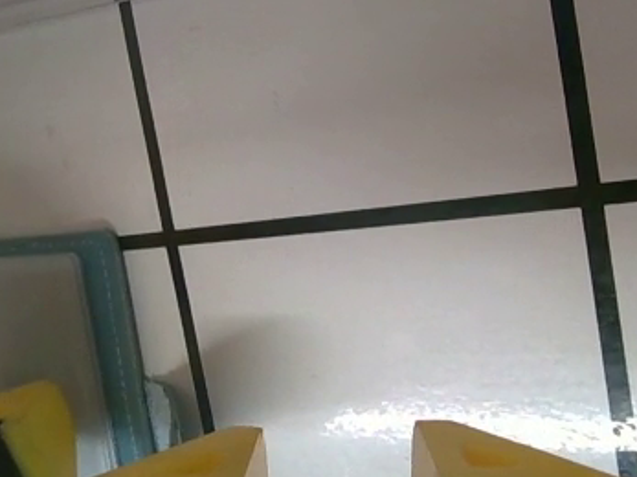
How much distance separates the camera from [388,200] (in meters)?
0.149

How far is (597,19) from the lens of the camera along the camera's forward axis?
0.398 feet

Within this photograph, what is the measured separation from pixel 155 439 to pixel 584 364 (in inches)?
4.47

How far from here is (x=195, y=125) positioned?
0.553ft

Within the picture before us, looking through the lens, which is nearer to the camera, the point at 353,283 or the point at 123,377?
the point at 353,283

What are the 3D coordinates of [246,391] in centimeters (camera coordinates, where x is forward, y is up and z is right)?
(17.8, -3.7, -1.7)

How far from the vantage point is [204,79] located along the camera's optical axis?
6.48 inches

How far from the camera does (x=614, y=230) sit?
128 millimetres

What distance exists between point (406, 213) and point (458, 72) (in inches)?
1.18

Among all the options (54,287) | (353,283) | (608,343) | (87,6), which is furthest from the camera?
(54,287)

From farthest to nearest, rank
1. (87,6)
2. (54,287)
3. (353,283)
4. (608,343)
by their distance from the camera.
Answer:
(54,287), (87,6), (353,283), (608,343)

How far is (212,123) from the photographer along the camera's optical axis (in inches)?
6.54

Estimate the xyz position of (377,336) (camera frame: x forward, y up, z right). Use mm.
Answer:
(157, -21, 13)

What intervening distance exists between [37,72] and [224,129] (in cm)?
6.3

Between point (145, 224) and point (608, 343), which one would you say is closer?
point (608, 343)

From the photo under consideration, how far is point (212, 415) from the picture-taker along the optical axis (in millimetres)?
186

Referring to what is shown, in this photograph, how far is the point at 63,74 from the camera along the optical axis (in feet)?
0.612

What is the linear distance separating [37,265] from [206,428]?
0.222 ft

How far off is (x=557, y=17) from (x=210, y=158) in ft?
0.271

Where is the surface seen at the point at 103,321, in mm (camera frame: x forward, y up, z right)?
(195, -22, -57)

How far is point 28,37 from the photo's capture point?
19.0 centimetres

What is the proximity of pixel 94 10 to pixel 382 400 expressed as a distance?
11.6 cm

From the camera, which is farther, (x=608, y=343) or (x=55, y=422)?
(x=55, y=422)
